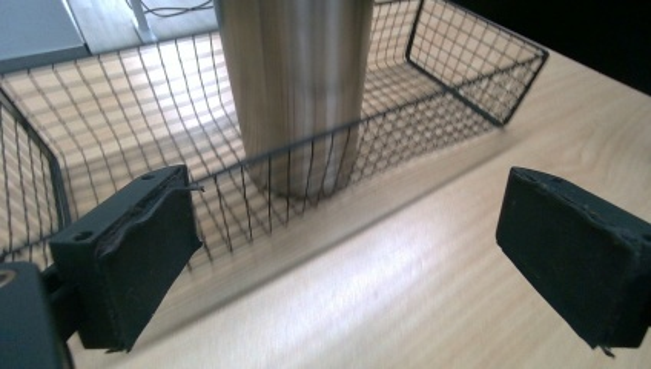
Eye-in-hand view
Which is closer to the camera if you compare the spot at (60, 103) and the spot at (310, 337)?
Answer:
the spot at (310, 337)
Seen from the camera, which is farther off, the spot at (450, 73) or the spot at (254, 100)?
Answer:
the spot at (450, 73)
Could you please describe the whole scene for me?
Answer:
A black wire basket sits on a light wood-grain surface, with a shiny metallic cylinder standing inside it. Two dark gripper fingers reach in from the left and right sides of the view. Part of a grey floor and a dark cable can be seen at the top left, while the top right corner is very dark.
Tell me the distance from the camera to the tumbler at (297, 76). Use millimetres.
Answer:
around 175 millimeters
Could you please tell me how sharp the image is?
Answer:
Slightly blurry and soft.
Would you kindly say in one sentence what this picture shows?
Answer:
The picture shows a robot gripper's view of a metallic cylinder in a black wire basket on a light wooden surface.
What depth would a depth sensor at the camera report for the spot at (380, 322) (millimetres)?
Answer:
around 195 millimeters
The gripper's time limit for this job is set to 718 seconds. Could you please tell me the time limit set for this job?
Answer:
The time limit is 718 seconds.
